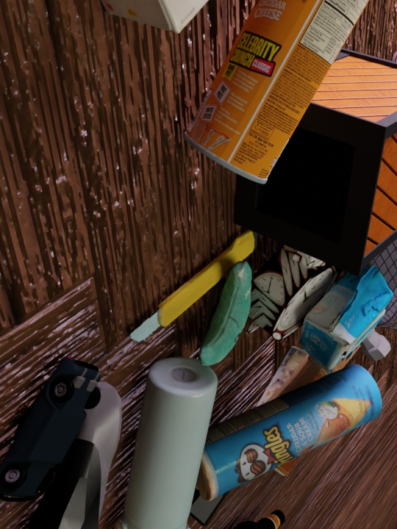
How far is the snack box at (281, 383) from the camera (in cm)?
92.2
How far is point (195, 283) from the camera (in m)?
0.62
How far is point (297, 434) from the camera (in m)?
0.72
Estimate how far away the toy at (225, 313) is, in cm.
64.8
